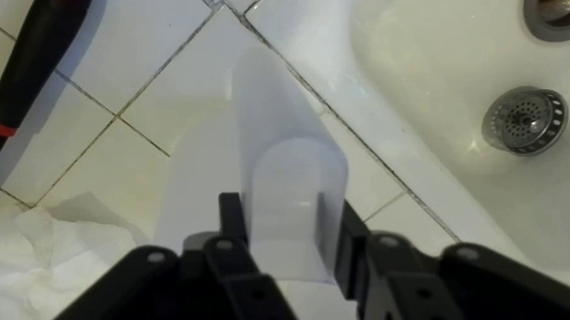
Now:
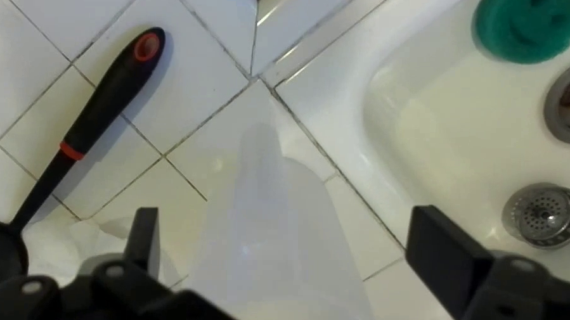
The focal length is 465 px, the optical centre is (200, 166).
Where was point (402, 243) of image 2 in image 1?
[400, 178]
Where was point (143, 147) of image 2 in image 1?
[90, 108]
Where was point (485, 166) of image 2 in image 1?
[464, 77]
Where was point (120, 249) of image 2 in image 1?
[82, 234]
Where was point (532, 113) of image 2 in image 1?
[512, 13]
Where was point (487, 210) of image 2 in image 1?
[466, 124]
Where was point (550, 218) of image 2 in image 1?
[533, 123]
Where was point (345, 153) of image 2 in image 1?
[334, 84]
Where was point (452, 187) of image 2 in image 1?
[431, 105]
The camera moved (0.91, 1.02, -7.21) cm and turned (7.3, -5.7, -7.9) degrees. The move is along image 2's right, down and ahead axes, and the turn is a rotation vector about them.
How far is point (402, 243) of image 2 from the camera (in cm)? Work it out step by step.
Match in image 1: (400, 178)
Lens distortion: small
With the camera's turn undone = (400, 178) rotated by (-7.3, 5.7, 7.9) degrees = (453, 273)
Parallax in x = 453 - 402 = 51 px
Pixels from centre = 453 - 200 = 253 px
Depth = (focal length × move right - pixels from centre × move ahead) / parallax = (465 × 0.91 - 253 × (-7.21)) / 51 = (423.15 - (-1824.13)) / 51 = 2247.28 / 51 = 44.1 cm
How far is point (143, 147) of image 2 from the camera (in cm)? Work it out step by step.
Match in image 1: (90, 108)
Lens distortion: small
With the camera's turn undone = (90, 108) rotated by (-7.3, 5.7, 7.9) degrees = (143, 157)
Parallax in y = 157 - 147 = 10 px
Pixels from centre = 157 - 166 = -9 px
Depth = (focal length × move down - pixels from centre × move ahead) / parallax = (465 × 1.02 - (-9) × (-7.21)) / 10 = (474.3 - 64.89) / 10 = 409.41 / 10 = 40.9 cm
